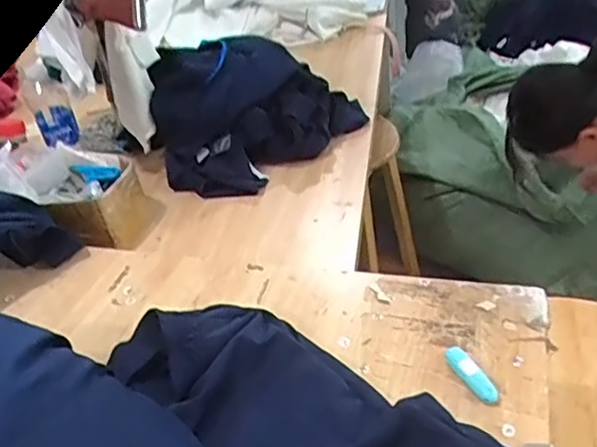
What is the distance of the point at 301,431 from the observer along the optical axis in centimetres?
53.3

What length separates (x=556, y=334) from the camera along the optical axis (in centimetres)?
83.9

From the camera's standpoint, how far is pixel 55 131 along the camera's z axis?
37.97 inches

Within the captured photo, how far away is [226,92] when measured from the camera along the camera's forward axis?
96.4 cm

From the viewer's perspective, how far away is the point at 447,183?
4.834 feet

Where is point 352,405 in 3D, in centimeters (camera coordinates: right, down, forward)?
(5.0, 16.7, 56.1)

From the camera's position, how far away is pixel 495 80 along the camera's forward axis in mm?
1535

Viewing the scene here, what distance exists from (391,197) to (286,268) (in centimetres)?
71.6

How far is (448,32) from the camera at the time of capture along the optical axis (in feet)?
8.01

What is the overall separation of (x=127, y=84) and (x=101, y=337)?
1.435 ft

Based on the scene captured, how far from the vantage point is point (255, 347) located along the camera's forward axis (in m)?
0.60

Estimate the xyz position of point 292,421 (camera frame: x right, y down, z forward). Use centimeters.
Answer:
(-0.5, 17.6, 54.3)

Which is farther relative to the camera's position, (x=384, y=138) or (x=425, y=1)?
(x=425, y=1)

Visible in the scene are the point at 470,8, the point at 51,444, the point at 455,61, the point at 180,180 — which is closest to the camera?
the point at 51,444

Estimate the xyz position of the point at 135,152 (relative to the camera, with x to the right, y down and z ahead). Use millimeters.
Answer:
(-281, -122, 1058)

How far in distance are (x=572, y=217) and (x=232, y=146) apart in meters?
0.91

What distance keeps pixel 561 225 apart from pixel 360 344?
3.390 ft

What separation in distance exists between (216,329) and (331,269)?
7.00 inches

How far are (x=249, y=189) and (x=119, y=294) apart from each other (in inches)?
11.43

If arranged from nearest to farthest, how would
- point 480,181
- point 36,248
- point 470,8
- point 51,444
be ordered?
point 51,444
point 36,248
point 480,181
point 470,8

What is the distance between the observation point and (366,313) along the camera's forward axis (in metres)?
0.67

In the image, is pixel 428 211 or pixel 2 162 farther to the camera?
pixel 428 211
